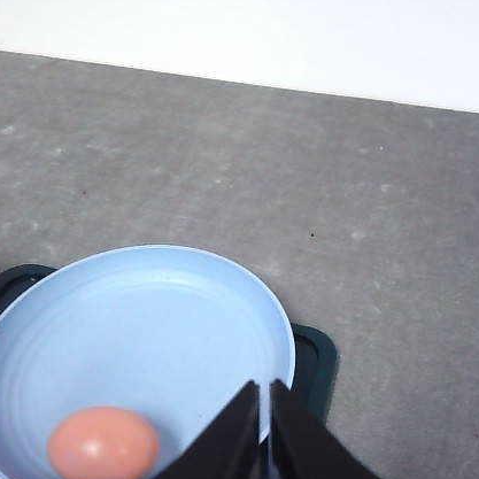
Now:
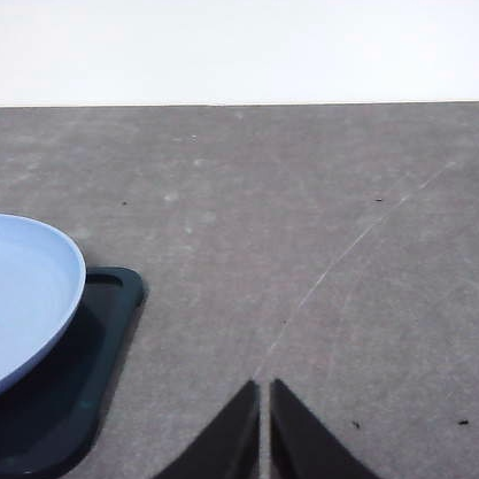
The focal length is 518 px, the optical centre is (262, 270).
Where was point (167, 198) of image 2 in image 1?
[354, 235]
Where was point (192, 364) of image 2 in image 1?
[384, 467]
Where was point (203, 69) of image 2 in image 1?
[401, 66]
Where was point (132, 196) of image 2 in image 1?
[320, 227]
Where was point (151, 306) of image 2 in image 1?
[342, 380]
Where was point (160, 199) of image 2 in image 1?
[347, 235]
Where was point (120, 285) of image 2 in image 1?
[316, 353]
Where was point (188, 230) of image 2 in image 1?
[377, 285]
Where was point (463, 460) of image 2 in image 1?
out of view
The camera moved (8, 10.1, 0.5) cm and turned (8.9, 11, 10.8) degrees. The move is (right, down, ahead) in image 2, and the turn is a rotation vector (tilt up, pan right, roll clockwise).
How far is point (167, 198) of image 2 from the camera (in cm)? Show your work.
Match in image 1: (354, 235)
Lens distortion: small
Corrected for the turn = (354, 235) rotated by (-8.9, -11, -10.8) degrees = (253, 308)
Disparity in y = 308 - 198 = 110 px
Pixels from centre = 308 - 270 = 38 px
Depth = (focal length * move down - pixels from centre * move ahead) / disparity = (518 * 10.1 - 38 * 0.5) / 110 = (5231.8 - 19) / 110 = 5212.8 / 110 = 47.4 cm
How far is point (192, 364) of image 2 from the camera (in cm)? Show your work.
Match in image 1: (384, 467)
Lens distortion: small
Corrected for the turn = (384, 467) rotated by (-8.9, -11, -10.8) degrees = (331, 538)
Disparity in y = 538 - 364 = 174 px
Pixels from centre = 538 - 270 = 268 px
Depth = (focal length * move down - pixels from centre * move ahead) / disparity = (518 * 10.1 - 268 * 0.5) / 174 = (5231.8 - 134) / 174 = 5097.8 / 174 = 29.3 cm
